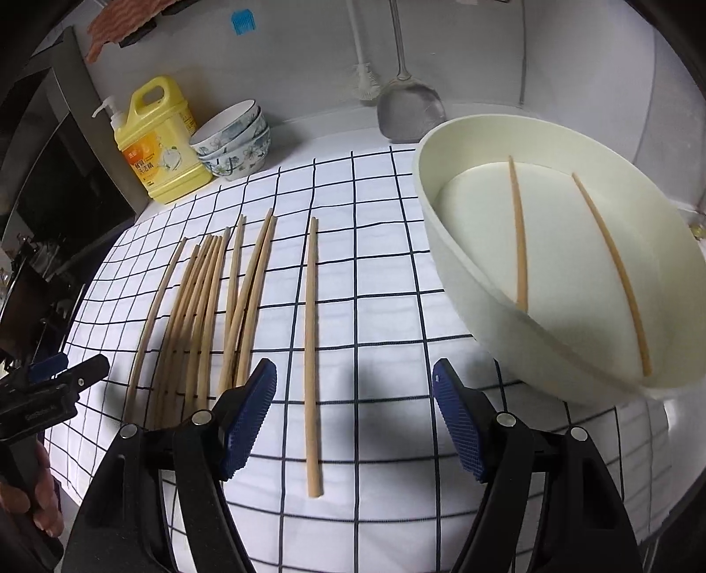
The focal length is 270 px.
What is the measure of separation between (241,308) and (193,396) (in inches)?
3.36

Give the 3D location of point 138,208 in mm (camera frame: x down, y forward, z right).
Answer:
(-189, 403, -442)

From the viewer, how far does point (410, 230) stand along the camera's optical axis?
23.5 cm

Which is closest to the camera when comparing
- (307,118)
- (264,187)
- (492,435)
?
(492,435)

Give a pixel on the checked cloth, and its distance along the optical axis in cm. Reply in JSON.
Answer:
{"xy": [375, 273], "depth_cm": 21.6}

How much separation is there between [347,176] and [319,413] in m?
0.251

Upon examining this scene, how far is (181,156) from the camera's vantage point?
12.67 inches

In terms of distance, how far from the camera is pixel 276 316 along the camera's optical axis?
0.209m

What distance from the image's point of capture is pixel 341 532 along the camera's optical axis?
0.116 metres

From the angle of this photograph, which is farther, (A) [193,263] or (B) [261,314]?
(A) [193,263]

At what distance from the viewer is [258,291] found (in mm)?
224

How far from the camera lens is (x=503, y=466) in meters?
0.053

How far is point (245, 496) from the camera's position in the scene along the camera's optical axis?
0.440ft

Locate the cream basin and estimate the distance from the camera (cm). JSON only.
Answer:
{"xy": [463, 282], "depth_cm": 12.6}

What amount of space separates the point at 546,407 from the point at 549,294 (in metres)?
0.077

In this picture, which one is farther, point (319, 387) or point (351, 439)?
point (319, 387)

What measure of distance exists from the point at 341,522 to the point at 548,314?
184mm

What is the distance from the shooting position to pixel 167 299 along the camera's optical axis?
24.6 centimetres

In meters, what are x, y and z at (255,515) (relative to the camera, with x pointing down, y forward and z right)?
(0.140, 0.126, -0.064)
